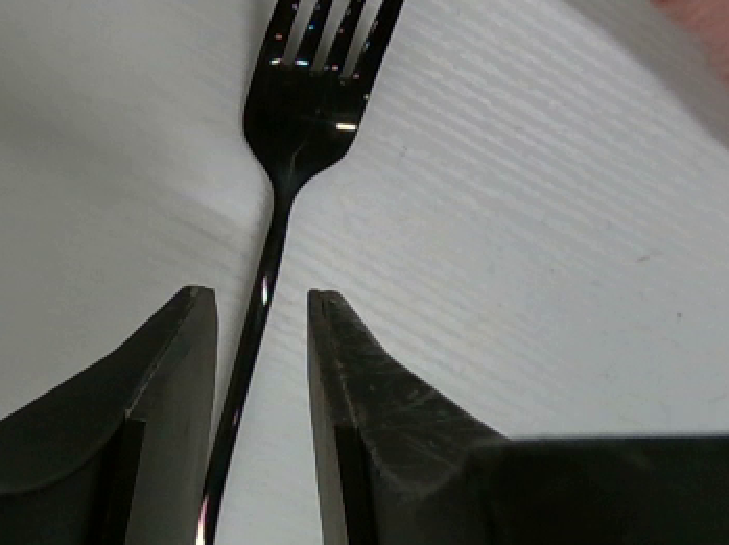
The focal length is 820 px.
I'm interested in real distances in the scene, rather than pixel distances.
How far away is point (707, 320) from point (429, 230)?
7.4cm

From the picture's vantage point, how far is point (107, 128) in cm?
16.0

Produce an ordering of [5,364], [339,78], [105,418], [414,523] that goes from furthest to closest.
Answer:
[5,364], [339,78], [105,418], [414,523]

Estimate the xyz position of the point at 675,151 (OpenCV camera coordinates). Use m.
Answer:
(0.067, -0.026, 0.181)

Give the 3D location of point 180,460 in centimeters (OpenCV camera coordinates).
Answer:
(-2.6, 2.6, 11.3)

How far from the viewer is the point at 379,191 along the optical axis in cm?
17.5

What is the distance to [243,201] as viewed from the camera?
172mm

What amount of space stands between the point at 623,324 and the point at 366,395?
4.80 inches

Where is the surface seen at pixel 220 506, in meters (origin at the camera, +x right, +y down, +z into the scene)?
(-0.037, 0.059, 0.210)

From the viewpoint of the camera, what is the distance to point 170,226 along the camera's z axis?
0.172 m

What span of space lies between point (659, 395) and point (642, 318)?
0.079 feet

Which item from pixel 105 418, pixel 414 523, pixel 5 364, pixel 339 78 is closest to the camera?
pixel 414 523

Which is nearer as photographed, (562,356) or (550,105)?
(550,105)

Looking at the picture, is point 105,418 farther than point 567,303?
No

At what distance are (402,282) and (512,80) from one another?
0.051m

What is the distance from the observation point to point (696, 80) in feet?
0.571

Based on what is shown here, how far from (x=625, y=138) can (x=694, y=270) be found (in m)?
0.039

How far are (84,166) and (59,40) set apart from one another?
0.086ft

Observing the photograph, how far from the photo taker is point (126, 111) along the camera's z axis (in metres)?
0.159

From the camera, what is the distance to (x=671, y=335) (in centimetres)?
20.4

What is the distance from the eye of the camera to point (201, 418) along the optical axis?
142 mm

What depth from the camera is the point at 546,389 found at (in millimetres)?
206

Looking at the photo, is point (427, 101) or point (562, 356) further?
point (562, 356)
